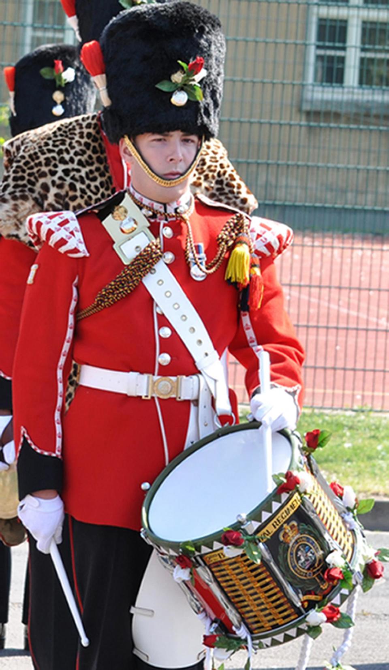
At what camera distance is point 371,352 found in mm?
18531

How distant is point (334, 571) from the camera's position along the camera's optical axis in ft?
17.5

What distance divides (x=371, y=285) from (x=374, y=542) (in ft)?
14.4

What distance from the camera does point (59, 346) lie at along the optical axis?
604 cm

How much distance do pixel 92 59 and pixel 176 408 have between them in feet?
3.17

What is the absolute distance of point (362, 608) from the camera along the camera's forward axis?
1010cm

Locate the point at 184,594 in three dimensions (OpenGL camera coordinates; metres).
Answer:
(-0.02, -0.65, -5.89)

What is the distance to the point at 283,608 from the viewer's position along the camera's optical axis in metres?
5.40

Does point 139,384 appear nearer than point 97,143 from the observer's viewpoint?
Yes

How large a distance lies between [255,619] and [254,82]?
1050 cm

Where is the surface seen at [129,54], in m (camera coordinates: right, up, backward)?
(-0.17, 0.72, -6.11)

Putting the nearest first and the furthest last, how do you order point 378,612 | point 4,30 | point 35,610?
point 35,610 → point 378,612 → point 4,30

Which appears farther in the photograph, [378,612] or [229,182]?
[378,612]

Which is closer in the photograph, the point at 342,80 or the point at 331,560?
the point at 331,560

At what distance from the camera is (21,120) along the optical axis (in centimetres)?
880

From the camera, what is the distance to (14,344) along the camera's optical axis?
7.22m

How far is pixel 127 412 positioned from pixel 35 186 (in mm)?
1333

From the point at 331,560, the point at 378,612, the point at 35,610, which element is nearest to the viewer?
the point at 331,560

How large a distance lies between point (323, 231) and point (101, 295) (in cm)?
973

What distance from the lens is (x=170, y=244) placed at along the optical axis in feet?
20.2

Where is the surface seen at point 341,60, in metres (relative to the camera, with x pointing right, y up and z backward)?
(0.97, 1.80, -15.55)

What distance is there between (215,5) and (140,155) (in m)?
9.44

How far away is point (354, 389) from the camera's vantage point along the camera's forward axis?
16.5 meters
